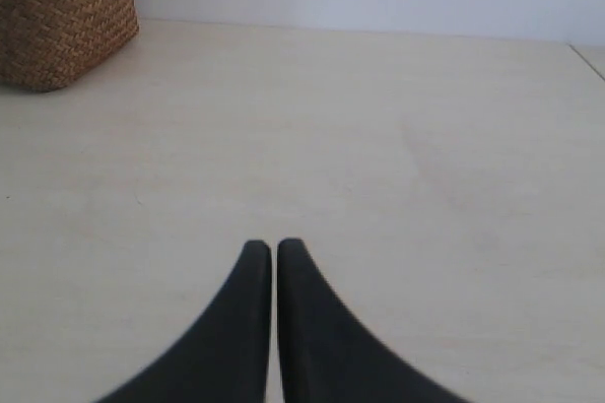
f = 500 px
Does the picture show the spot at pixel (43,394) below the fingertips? yes
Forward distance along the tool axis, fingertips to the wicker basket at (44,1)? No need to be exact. ~0.38 m
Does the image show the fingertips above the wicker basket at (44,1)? no
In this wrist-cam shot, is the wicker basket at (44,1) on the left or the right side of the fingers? left
